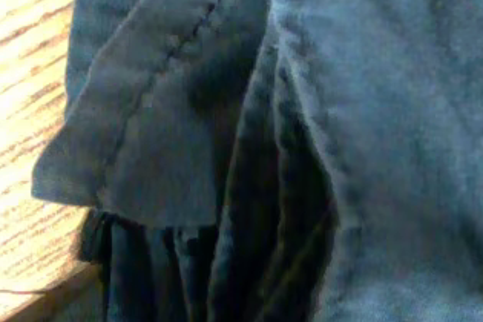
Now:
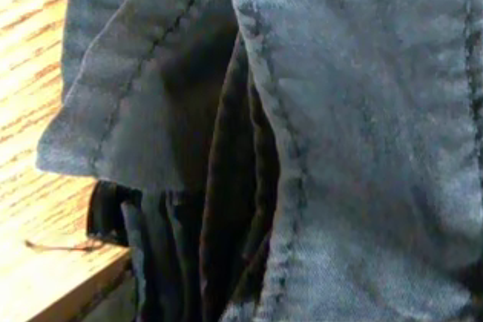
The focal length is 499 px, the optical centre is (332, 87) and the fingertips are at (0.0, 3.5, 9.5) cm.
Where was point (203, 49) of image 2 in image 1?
[223, 61]
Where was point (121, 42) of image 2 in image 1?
[131, 52]
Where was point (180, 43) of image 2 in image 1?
[197, 54]
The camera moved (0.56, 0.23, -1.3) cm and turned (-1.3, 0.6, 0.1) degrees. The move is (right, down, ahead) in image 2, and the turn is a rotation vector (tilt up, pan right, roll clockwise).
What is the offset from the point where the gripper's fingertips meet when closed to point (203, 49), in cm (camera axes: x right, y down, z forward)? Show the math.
Match in image 1: (223, 61)
Lens distortion: small
With the camera's turn undone = (223, 61) rotated by (1.3, -0.6, -0.1) degrees = (217, 50)
Shift in x = 217 - 203 = 14 px
Pixels from centre = 217 - 332 = -115 px
Depth = (focal length * move right - pixels from centre * move ahead) / shift = (499 * 0.56 - (-115) * (-1.3)) / 14 = (279.44 - 149.5) / 14 = 129.94 / 14 = 9.3 cm
Right of the camera = (x - centre x) * depth / focal length = (203 - 332) * 9.3 / 499 = -2.4 cm
Down from the camera = (y - centre y) * depth / focal length = (49 - 87) * 9.3 / 499 = -0.7 cm
Offset = (right, down, depth) - fingertips = (-2.4, -0.7, 9.3) - (0.0, 3.5, 9.5) = (-2.4, -4.2, -0.2) cm
Between the fingers? no
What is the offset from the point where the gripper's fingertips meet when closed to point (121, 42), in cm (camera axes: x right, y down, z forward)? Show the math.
Match in image 1: (131, 52)
Lens distortion: small
With the camera's turn undone = (131, 52) rotated by (1.3, -0.6, -0.1) degrees = (124, 41)
Shift in x = 124 - 121 = 3 px, too small to triangulate
Depth ≈ 8.7 cm
Right of the camera = (x - centre x) * depth / focal length = (121 - 332) * 8.7 / 499 = -3.7 cm
Down from the camera = (y - centre y) * depth / focal length = (42 - 87) * 8.7 / 499 = -0.8 cm
Offset = (right, down, depth) - fingertips = (-3.7, -0.8, 8.7) - (0.0, 3.5, 9.5) = (-3.7, -4.3, -0.8) cm
Between the fingers? no
